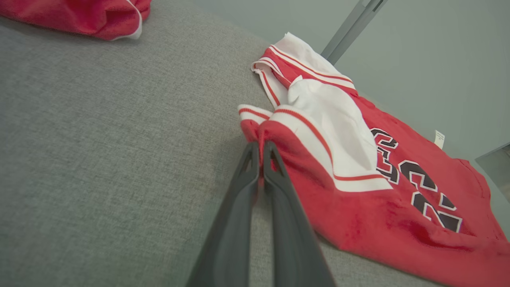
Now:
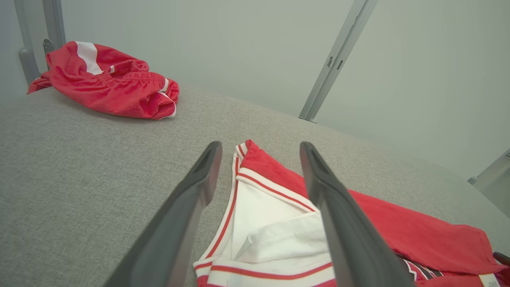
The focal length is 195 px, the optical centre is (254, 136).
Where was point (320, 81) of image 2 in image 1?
[348, 24]
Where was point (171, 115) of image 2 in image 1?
[133, 35]
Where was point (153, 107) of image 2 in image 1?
[96, 13]
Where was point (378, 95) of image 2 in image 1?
[409, 55]
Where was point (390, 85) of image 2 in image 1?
[428, 44]
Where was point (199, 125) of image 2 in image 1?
[183, 59]
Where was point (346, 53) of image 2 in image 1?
out of view
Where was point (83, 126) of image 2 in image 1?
out of view
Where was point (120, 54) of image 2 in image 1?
out of view
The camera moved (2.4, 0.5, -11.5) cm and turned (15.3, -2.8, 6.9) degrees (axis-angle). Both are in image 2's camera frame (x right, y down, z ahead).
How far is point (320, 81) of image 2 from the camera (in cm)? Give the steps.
Same point in image 1: (348, 24)
Lens distortion: small
Corrected for the turn = (348, 24) rotated by (-15.3, 2.8, -6.9) degrees = (339, 74)
Shift in x = 339 - 320 = 19 px
Pixels from centre = 339 - 254 = 85 px
Depth = (focal length * move right - pixels from centre * move ahead) / shift = (195 * 2.4 - 85 * (-11.5)) / 19 = (468 - (-977.5)) / 19 = 1445.5 / 19 = 76.1 cm
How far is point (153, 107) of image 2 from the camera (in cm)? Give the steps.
Same point in image 1: (96, 13)
Lens distortion: too large to triangulate
Estimated depth ≈ 28.8 cm
